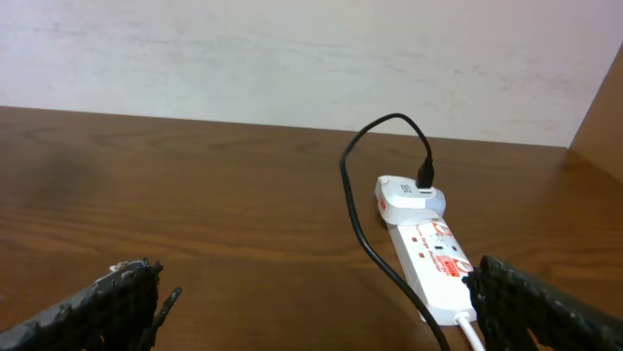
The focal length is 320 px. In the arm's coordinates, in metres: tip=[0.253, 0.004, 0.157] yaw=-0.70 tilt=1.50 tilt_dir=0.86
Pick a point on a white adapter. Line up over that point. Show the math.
White adapter: pixel (409, 195)
Spot straight below the gripper: below the image
Error right in the image ≈ 0.116 m
Error up in the image ≈ 0.226 m
Image right, in the arm's axes = (cos(yaw), sin(yaw)) = (cos(-0.70), sin(-0.70)) = (0.765, -0.644)
Image up, in the arm's axes = (-sin(yaw), cos(yaw)) = (0.644, 0.765)
Move = error right × image right + error up × image up = 0.116 × (0.765, -0.644) + 0.226 × (0.644, 0.765) = (0.234, 0.098) m
New position = tip + move = (0.253, 0.004) + (0.234, 0.098) = (0.487, 0.102) m
Length of the move = √(0.234² + 0.098²) = 0.254 m
Lined up to begin with (within 0.02 m)? 0.254 ≥ 0.02, so no
